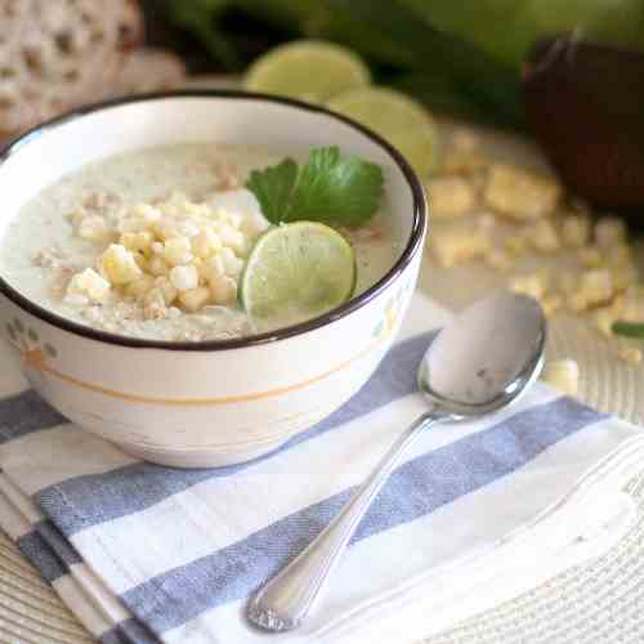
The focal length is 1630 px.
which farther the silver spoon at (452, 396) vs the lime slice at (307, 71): lime slice
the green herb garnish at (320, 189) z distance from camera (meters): 0.52
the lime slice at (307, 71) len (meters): 0.05
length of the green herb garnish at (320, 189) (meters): 0.04
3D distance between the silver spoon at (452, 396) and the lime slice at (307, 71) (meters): 0.24
